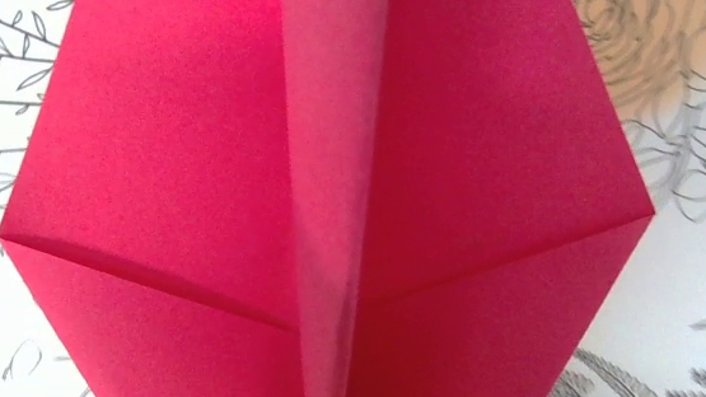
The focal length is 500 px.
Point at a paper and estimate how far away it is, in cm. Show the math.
Position in the image: (265, 267)
Edges: (5, 243), (634, 243)
Size in pixels = 634 - 5 = 629 px
Real size ≈ 9.8 cm
Distance = focal length × real size / size in pixels = 500 × 9.8 / 629 = 7.8 cm
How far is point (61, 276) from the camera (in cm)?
7.6
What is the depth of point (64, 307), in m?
0.077
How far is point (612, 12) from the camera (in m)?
0.096
